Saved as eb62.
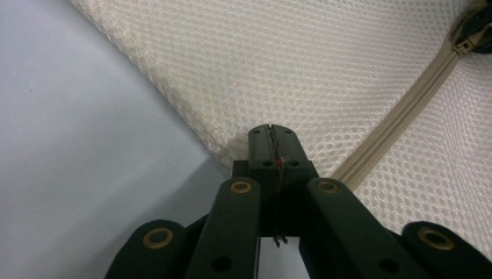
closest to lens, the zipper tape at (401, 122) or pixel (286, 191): Pixel (286, 191)
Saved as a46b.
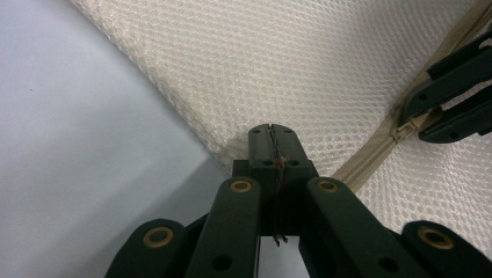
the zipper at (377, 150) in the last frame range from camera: 5 inches
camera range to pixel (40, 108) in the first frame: 4 inches
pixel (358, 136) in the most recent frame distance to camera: 5 inches
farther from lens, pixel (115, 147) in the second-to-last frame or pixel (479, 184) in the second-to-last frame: Pixel (479, 184) in the second-to-last frame
